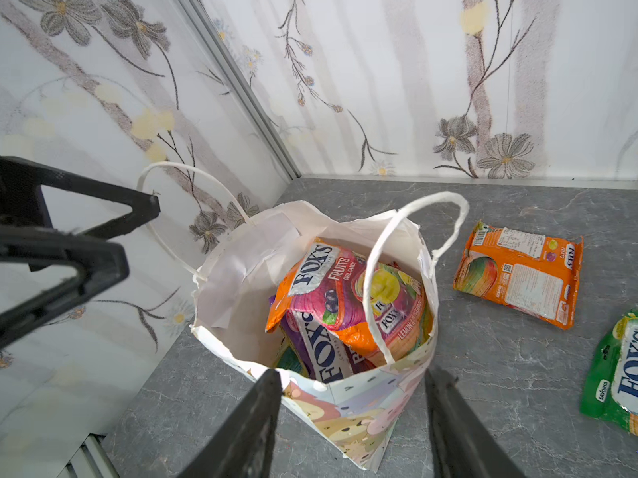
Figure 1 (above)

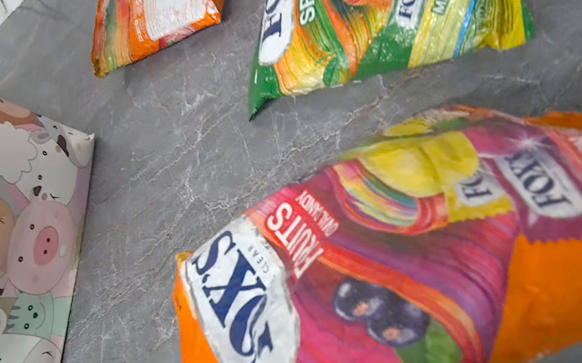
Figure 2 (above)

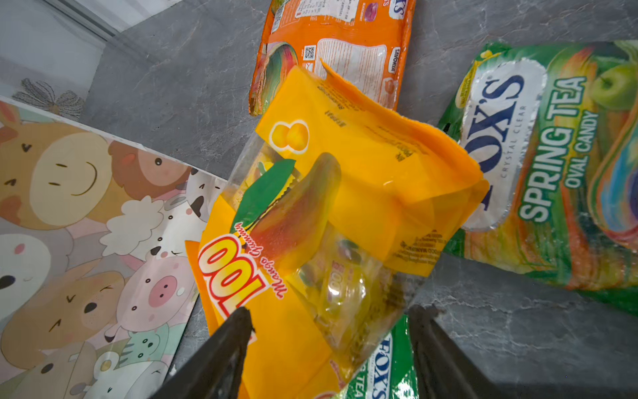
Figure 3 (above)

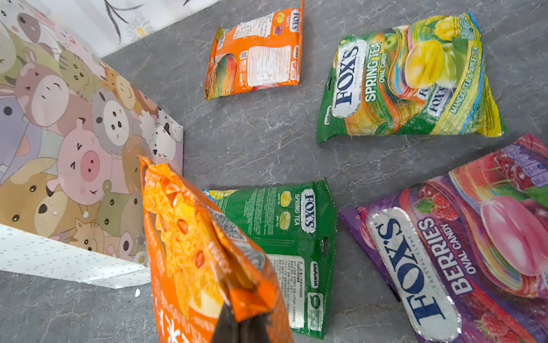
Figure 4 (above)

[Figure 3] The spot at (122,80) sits 0.443 metres from the camera.
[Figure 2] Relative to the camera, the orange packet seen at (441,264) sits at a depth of 0.084 metres.
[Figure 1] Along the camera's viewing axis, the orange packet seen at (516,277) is 0.363 metres out.
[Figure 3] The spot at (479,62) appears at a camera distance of 0.149 metres.
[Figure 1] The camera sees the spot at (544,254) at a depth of 0.365 metres.
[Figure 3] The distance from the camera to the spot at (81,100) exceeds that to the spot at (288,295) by 0.405 metres.
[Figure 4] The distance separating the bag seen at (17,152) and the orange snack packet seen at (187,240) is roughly 0.177 metres.
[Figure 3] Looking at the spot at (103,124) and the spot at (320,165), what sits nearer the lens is the spot at (320,165).
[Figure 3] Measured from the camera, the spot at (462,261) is 0.146 metres away.
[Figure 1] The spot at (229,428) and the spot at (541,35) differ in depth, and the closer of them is the spot at (229,428).
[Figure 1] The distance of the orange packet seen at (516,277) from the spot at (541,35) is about 0.334 metres.
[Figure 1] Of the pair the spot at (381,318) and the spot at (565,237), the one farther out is the spot at (565,237).
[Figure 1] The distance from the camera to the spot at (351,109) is 0.610 metres.
